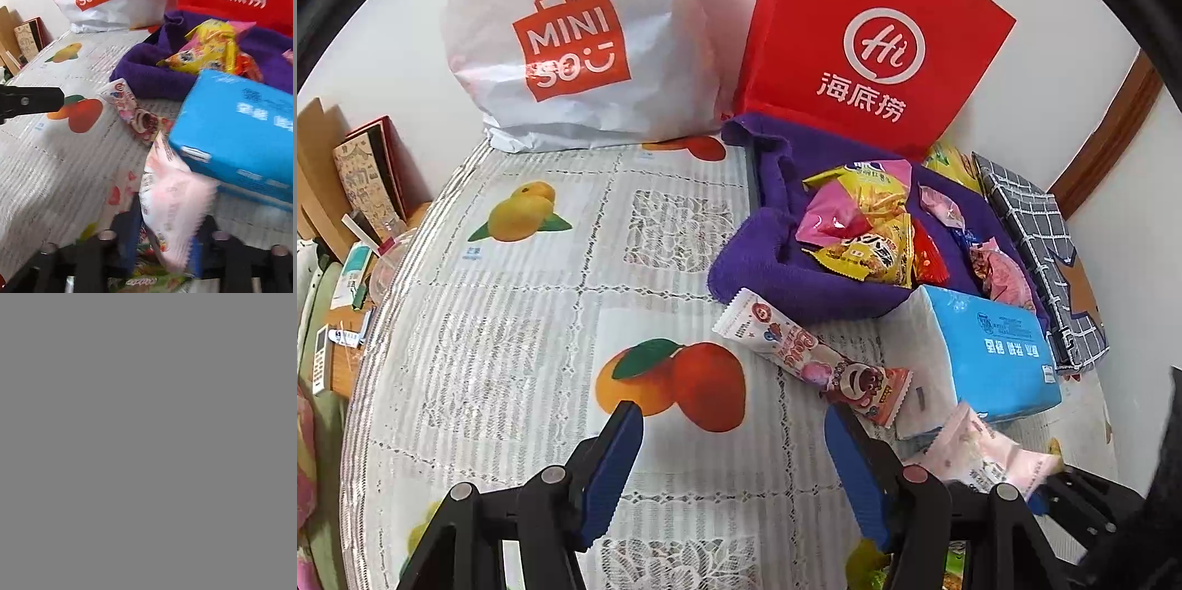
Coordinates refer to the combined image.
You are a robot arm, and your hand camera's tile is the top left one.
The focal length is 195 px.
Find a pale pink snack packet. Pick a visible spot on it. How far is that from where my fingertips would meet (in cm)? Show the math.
Where the fingertips would meet: at (165, 202), depth ≈ 12.9 cm
Pale pink snack packet: at (173, 196), depth ≈ 8.9 cm
Ahead = object depth − fingertip depth = 8.9 − 12.9 = -4.0 cm
Right of the fingertips ≈ 0.3 cm
Down from the fingertips ≈ -1.4 cm
Straight-line distance = √(ahead² + right² + down²) = √((-4.0)² + 0.3² + (-1.4)²) = 4.2 cm
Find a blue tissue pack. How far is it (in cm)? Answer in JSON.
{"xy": [264, 146], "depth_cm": 11.0}
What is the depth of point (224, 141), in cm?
11.5
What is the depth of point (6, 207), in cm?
15.1
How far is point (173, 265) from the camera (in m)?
0.087
